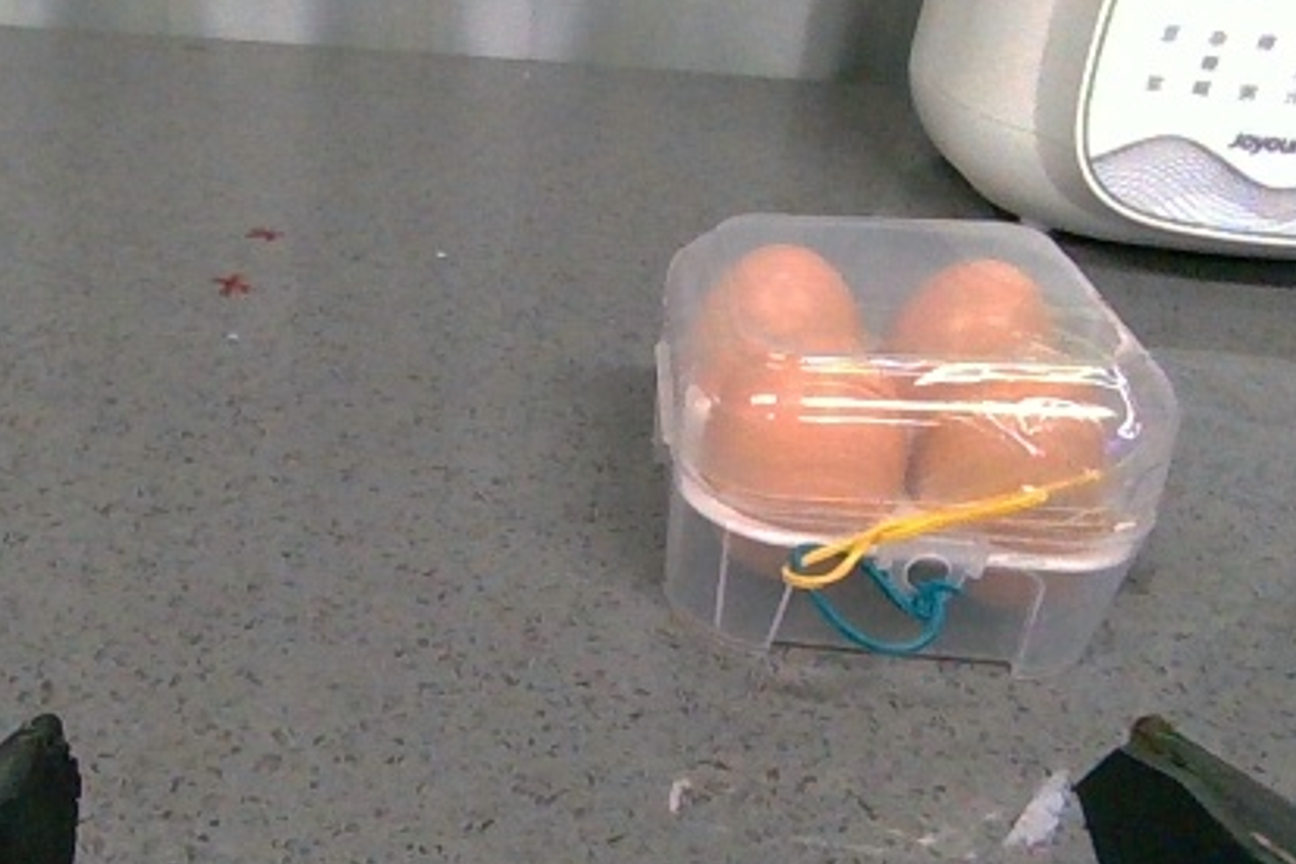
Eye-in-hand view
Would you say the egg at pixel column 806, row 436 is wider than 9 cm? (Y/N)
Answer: N.
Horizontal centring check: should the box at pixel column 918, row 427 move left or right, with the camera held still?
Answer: Left.
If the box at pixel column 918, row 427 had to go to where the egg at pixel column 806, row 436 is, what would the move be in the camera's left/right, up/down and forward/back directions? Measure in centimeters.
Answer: 2.2 cm to the left, then 0.2 cm down, then 0.1 cm forward.
